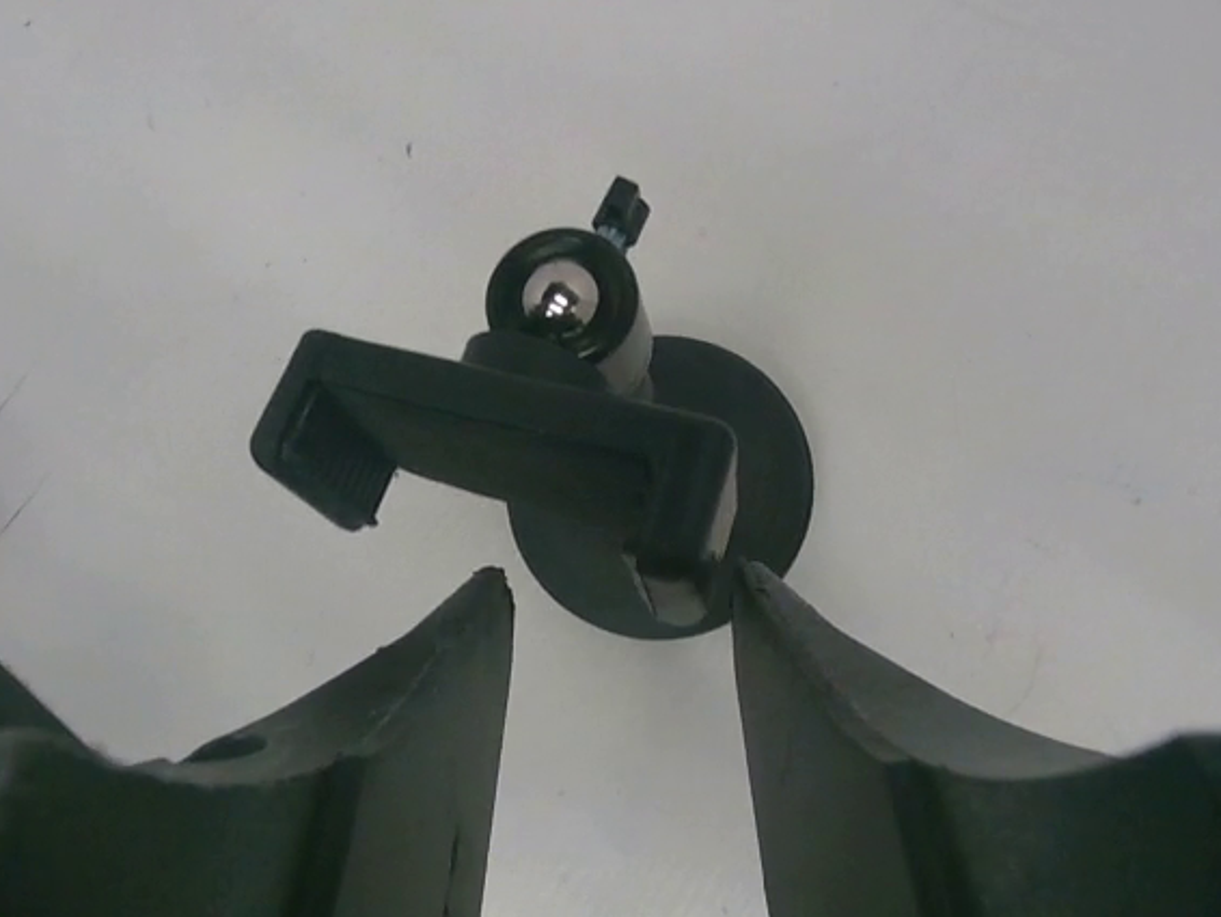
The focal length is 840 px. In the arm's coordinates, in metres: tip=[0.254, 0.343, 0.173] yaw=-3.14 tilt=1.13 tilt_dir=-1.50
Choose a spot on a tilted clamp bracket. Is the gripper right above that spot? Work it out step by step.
Tilted clamp bracket: at (492, 447)
Spot straight below the gripper: (691, 638)
Gap right in the picture: about -0.016 m
Gap up in the picture: about 0.018 m
Picture right, in the arm's axes = (cos(yaw), sin(yaw)) = (cos(-3.14), sin(-3.14)) = (-1.000, -0.002)
Picture up, in the arm's axes = (-sin(yaw), cos(yaw)) = (0.002, -1.000)
Move = gap right * picture right + gap up * picture up = -0.016 * (-1.000, -0.002) + 0.018 * (0.002, -1.000) = (0.016, -0.018) m
Target = tip + move = (0.254, 0.343) + (0.016, -0.018) = (0.270, 0.325) m
Distance to move = sqrt(0.016^2 + (-0.018)^2) = 0.024 m
Lined up (within 0.02 m)? 0.024 >= 0.02, so no
